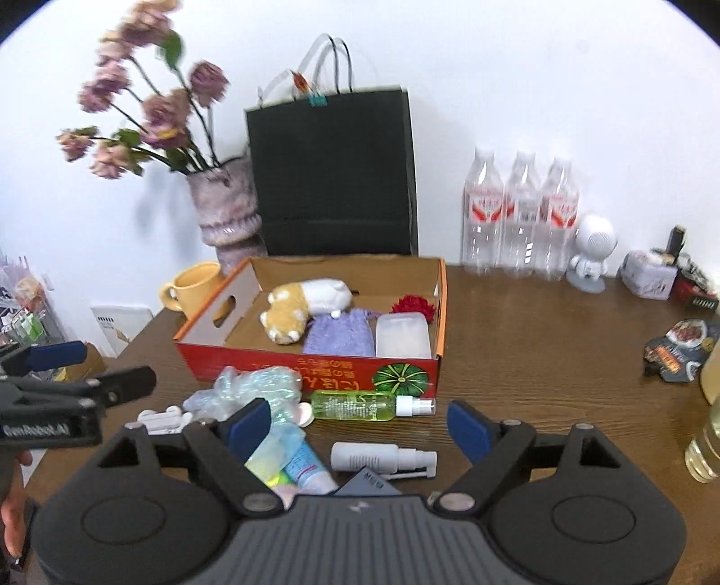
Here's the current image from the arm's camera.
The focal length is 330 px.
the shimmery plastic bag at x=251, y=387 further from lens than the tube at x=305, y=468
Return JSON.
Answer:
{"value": true}
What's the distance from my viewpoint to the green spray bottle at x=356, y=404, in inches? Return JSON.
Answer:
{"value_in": 13.2}
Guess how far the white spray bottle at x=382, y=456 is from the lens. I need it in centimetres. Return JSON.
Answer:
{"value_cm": 28.3}
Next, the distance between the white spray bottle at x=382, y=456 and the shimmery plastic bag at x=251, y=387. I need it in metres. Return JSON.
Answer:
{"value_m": 0.146}
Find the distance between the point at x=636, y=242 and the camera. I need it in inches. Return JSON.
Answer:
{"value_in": 19.0}
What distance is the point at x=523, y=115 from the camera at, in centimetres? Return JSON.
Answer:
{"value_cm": 42.1}
